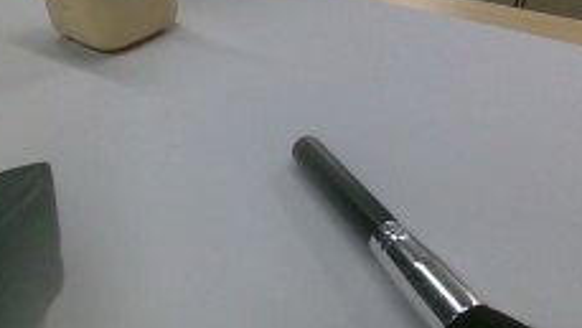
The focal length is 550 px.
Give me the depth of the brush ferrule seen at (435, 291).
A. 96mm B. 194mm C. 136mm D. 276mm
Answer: B. 194mm
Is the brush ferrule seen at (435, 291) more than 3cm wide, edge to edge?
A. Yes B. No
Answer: B. No
